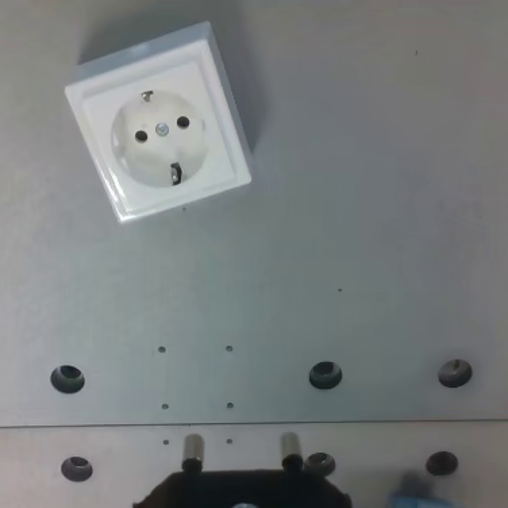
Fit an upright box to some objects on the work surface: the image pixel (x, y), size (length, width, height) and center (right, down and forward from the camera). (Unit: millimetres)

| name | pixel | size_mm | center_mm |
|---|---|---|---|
| white power socket | [158, 119] | [62, 61, 51] | [-38, -58, 355] |

